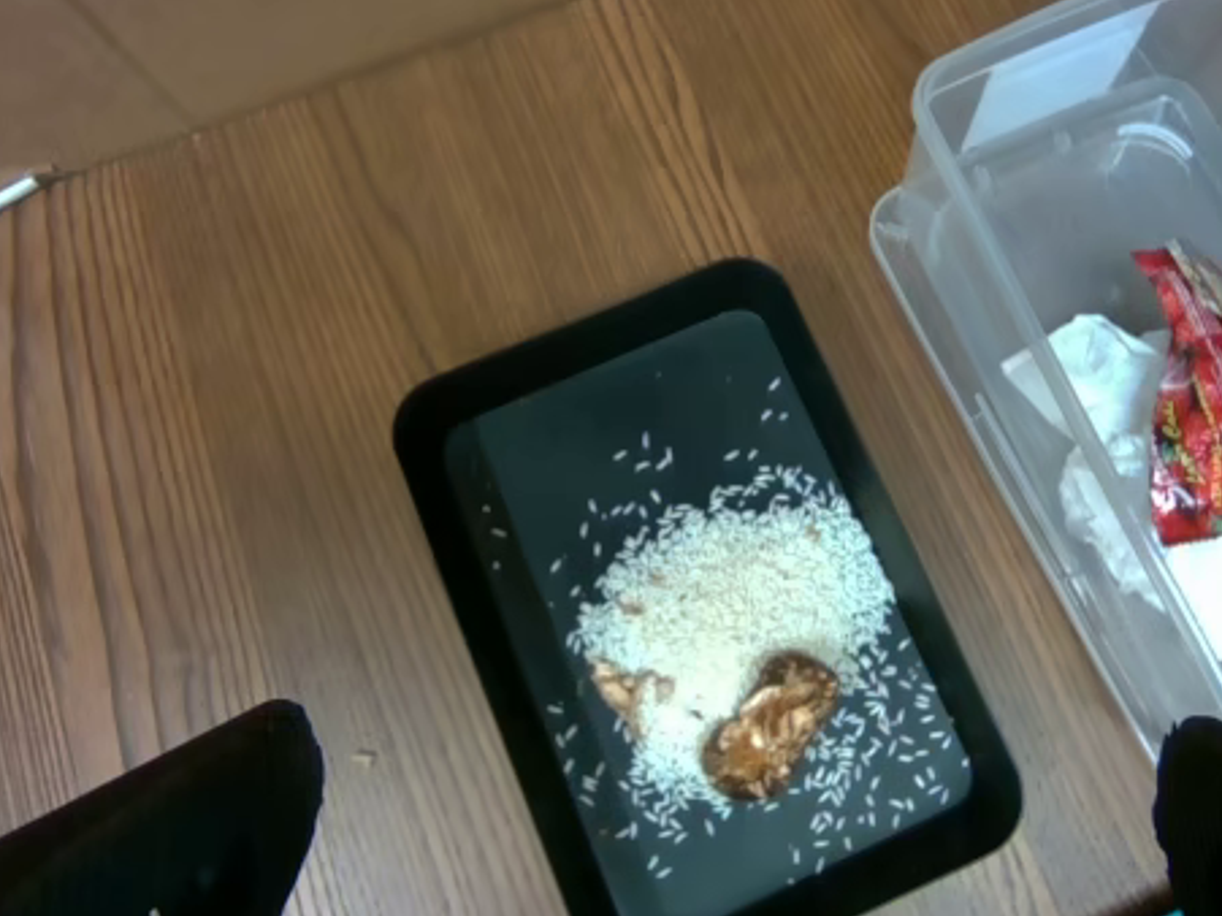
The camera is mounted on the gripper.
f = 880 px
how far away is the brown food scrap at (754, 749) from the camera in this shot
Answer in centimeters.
38.0 cm from the camera.
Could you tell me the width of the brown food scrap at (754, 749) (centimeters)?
Roughly 3.3 cm.
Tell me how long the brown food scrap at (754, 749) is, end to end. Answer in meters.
Somewhere around 0.068 m.
